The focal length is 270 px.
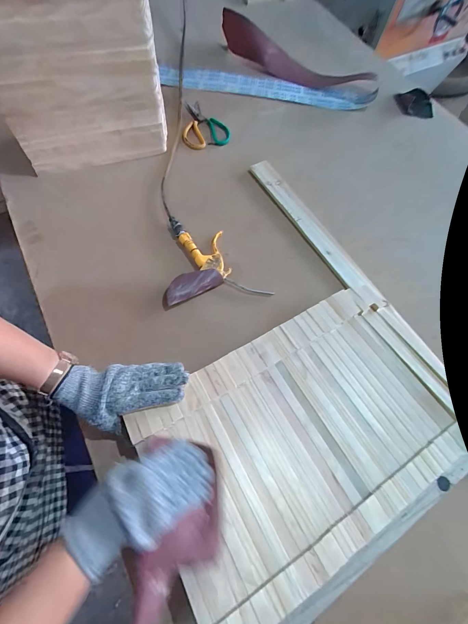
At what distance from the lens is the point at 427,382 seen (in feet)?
1.49

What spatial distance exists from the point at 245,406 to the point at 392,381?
0.25 meters

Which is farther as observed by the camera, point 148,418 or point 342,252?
point 342,252

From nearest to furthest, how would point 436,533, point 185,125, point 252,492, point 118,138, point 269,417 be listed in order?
point 252,492, point 269,417, point 436,533, point 118,138, point 185,125

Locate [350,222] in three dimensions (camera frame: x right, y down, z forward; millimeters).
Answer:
(281, -215, 661)

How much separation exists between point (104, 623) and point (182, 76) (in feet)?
5.73

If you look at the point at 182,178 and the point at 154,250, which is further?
the point at 182,178

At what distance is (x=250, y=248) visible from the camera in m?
0.63

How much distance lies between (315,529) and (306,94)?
1.12 meters

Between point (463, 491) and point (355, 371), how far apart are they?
33.7 centimetres

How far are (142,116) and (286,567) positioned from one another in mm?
844

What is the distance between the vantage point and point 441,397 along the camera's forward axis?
0.44 metres

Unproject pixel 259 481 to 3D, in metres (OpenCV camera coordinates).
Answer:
(0.035, 0.233, 0.377)

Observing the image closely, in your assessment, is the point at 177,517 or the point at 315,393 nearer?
the point at 177,517

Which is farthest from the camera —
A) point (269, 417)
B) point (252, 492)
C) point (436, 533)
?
point (436, 533)

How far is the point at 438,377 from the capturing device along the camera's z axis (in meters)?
0.47

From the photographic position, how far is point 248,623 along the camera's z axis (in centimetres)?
30.1

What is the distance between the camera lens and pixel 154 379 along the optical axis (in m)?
0.41

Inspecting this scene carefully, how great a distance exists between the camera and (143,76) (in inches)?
21.85

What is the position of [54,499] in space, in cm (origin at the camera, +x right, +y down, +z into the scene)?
(-33.1, 34.5, 50.6)

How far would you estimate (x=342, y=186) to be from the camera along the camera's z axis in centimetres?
71.7

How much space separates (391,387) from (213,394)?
0.29 meters

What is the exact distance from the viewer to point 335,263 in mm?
598
